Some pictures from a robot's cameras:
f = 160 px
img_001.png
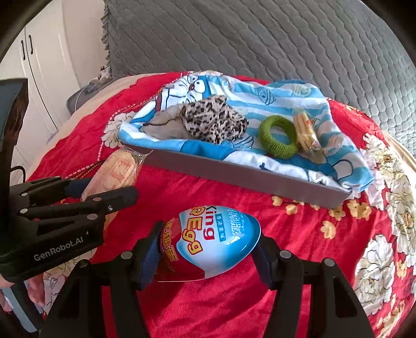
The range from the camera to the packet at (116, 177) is 5 inches.
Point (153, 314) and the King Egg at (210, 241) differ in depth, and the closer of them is the King Egg at (210, 241).
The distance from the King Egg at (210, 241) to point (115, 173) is 4 inches.
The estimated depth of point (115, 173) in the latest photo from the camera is 5 inches.
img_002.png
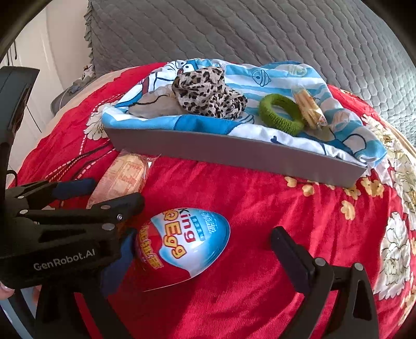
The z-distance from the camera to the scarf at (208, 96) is 5 inches.
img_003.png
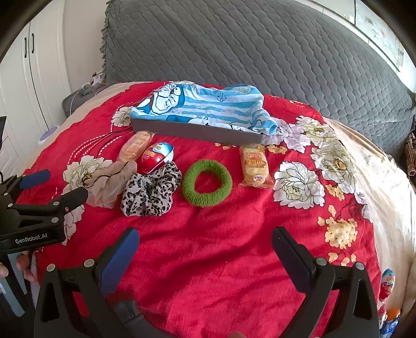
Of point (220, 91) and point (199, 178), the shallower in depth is point (199, 178).
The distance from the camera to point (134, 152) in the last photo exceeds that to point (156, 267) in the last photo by 4 inches.
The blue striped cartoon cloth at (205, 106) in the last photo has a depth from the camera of 17 inches.
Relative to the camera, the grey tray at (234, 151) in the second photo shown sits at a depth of 5 inches.
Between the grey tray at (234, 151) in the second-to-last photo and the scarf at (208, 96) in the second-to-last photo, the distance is 2 inches.
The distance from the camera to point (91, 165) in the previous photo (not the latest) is 7 inches.
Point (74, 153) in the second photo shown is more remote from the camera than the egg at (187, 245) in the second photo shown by 4 inches.
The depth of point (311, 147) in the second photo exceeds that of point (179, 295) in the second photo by 1 inch.
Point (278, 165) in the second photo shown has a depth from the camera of 5 inches.
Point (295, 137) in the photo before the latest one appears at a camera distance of 5 inches.
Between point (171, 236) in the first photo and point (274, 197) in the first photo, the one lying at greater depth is point (274, 197) in the first photo.
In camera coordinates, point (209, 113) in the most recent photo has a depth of 16 inches.
